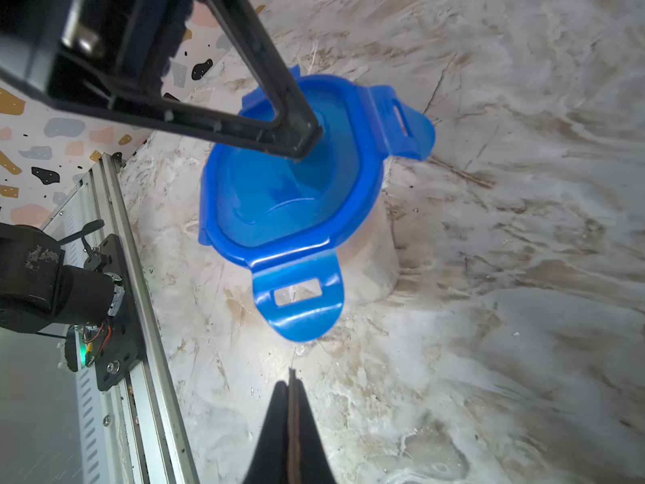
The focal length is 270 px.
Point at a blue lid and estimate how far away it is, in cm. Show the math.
Pixel: (282, 209)
Edges: (253, 274), (357, 86)
Span in pixels = sqrt((357 - 253)^2 + (274 - 86)^2) = 215 px
Physical span ≈ 8.0 cm
Depth = focal length * physical span / span in pixels = 270 * 8.0 / 215 = 10.0 cm
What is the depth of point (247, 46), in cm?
8.1
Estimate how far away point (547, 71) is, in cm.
21.6
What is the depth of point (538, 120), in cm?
20.8
